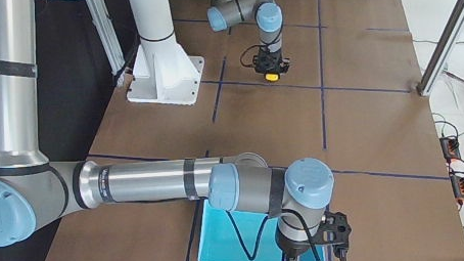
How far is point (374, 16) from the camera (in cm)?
174.7
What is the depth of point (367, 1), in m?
1.815
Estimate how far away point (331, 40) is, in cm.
164.1
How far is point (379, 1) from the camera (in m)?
1.813
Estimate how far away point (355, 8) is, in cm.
178.4
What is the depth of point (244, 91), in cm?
145.2
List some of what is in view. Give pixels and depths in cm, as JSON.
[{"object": "turquoise plastic bin", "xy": [232, 244], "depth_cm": 107.3}]
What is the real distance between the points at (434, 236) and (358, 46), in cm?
90.5
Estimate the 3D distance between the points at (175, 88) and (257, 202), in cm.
98.0
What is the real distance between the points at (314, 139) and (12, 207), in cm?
95.9
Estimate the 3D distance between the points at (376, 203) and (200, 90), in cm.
76.7
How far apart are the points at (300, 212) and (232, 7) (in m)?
0.885
